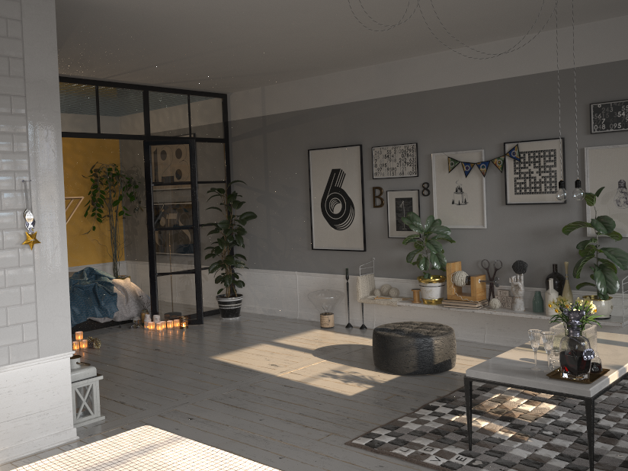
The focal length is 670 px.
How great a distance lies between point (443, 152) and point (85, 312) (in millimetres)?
4565

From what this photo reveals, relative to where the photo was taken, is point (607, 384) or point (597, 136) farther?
point (597, 136)

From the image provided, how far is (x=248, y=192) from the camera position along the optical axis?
29.7ft

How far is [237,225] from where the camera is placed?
27.8ft

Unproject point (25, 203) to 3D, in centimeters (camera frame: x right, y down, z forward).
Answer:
(-183, -20, 420)

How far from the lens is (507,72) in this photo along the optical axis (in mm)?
6567

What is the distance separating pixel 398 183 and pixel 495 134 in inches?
48.4

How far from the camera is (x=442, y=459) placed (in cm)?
397

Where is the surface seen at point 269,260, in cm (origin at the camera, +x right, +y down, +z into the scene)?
(-59, 32, 889)

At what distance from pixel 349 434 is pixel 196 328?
404 centimetres

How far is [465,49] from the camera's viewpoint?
6838mm

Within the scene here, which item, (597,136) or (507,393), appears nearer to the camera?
(507,393)

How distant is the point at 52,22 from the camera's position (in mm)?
4316

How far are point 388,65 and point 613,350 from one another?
4156mm

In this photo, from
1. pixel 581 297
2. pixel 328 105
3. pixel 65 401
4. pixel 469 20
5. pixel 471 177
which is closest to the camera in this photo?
pixel 65 401

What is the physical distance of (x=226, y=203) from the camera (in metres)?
9.23

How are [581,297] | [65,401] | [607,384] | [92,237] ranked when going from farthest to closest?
1. [92,237]
2. [581,297]
3. [65,401]
4. [607,384]

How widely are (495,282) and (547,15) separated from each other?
2.49 m

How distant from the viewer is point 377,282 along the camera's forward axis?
7.77 m

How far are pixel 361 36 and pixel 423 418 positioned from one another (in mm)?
3421

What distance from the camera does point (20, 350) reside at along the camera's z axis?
4.20 metres

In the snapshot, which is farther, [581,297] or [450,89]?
[450,89]

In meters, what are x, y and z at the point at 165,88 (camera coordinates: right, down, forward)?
(-1.88, -1.87, 8.41)
